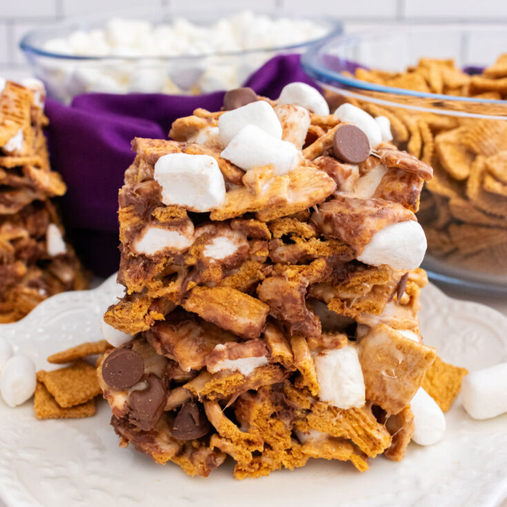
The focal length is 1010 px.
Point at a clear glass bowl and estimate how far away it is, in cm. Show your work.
Position in the image: (152, 57)
Opposite edges: (31, 65), (340, 32)
Size in the image = √((340 − 31)² + (65 − 32)²) = 311 px
Actual size ≈ 15.0 cm
Depth = focal length × actual size ÷ size in the image = 1010 × 15.0 ÷ 311 = 48.7 cm
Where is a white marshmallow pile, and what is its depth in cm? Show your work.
Position in the image: (169, 46)
Opposite edges: (41, 71), (328, 30)
Size in the image = √((328 − 41)² + (71 − 30)²) = 290 px
Actual size ≈ 14.9 cm
Depth = focal length × actual size ÷ size in the image = 1010 × 14.9 ÷ 290 = 51.9 cm
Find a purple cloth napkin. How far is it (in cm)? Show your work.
Position in the image: (112, 154)
Opposite edges: (62, 199), (296, 54)
Size in the image = √((296 − 62)² + (199 − 54)²) = 275 px
Actual size ≈ 12.2 cm
Depth = focal length × actual size ÷ size in the image = 1010 × 12.2 ÷ 275 = 44.8 cm
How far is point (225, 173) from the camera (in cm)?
31.9
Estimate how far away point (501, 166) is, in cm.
41.0
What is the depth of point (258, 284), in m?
0.331
